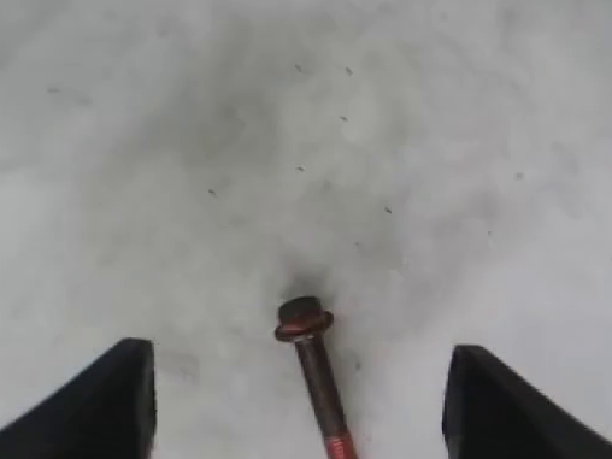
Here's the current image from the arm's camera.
The depth of the rusty red bolt located at (319, 399) is 20 centimetres.
From the camera's viewpoint, the farther of the point at (590, 236) and the point at (37, 281) is the point at (590, 236).
Along the camera's viewing axis, the point at (529, 370) is 22 centimetres out.
The range from the camera to the point at (68, 30) is 19 centimetres.
Measured point to point, the point at (37, 281) and the rusty red bolt located at (319, 399) are 10 centimetres apart.
In this image, the depth of the point at (292, 68) is roughly 20 centimetres.
The point at (317, 194) has a depth from the camera of 21 centimetres.
